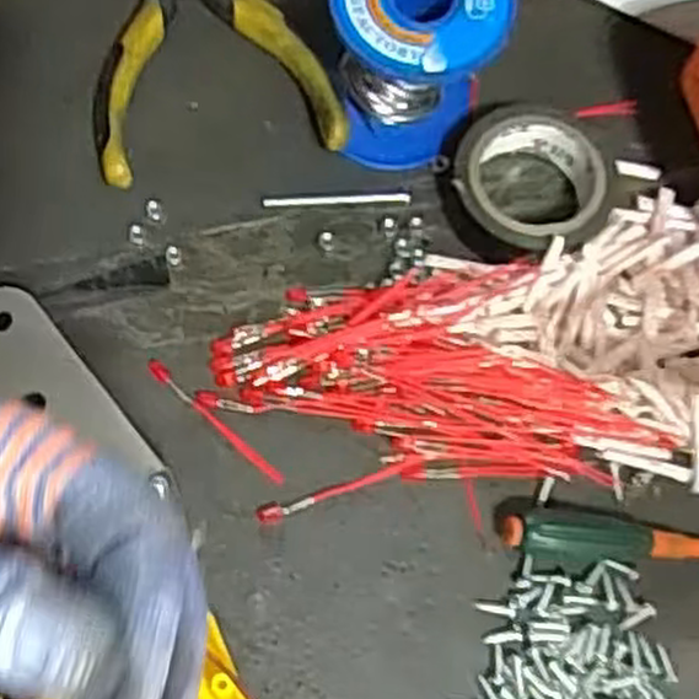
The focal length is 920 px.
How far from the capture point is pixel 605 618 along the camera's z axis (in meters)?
0.33

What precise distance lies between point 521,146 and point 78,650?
0.958ft

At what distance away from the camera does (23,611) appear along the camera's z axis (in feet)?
0.55

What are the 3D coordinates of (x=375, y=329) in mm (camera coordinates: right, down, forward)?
(8, -6, 351)

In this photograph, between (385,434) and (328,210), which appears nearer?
(385,434)

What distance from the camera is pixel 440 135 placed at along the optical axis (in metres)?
0.39

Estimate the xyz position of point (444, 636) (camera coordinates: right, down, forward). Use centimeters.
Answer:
(3.3, 10.2, 32.5)

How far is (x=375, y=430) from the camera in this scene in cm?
34.4

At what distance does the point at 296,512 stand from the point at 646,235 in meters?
0.17

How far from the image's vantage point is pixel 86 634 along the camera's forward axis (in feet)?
0.55

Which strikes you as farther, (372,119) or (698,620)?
(372,119)

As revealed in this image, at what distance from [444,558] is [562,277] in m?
0.11

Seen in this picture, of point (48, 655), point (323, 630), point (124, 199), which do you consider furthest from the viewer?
point (124, 199)

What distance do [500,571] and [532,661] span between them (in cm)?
3.3

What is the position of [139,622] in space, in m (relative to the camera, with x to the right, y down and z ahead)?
(-0.042, 0.055, 0.177)

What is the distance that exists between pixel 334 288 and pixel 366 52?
8.3 centimetres

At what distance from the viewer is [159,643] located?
179 millimetres

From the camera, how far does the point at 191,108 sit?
1.266 ft

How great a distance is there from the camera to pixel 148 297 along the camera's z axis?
13.80 inches

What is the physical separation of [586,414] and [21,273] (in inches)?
8.61

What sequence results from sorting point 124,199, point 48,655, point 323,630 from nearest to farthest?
point 48,655 < point 323,630 < point 124,199

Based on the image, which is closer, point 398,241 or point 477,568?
point 477,568

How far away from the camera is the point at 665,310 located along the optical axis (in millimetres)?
374
